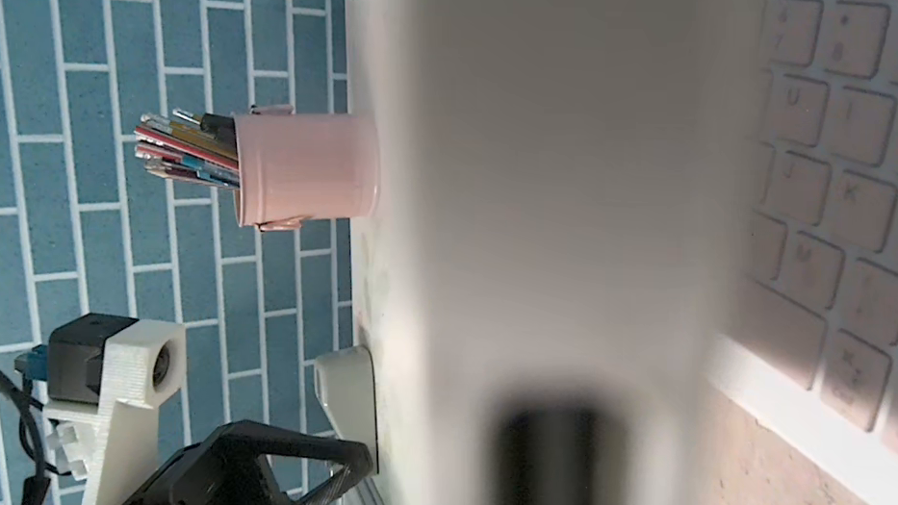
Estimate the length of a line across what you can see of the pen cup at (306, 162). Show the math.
Real span ≈ 8.2 cm
Opposite edges: (305, 115), (308, 218)
Apparent span = √((308 − 305)² + (218 − 115)²) = 103 px
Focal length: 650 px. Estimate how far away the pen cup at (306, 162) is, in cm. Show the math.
Distance from the camera = focal length × real span / apparent span = 650 × 8.2 / 103 = 51.7 cm
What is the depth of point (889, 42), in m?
0.136
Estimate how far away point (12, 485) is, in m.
0.635
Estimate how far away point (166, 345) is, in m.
0.286
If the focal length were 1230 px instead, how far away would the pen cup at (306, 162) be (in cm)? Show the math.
Distance from the camera = focal length × real span / apparent span = 1230 × 8.2 / 103 = 97.9 cm
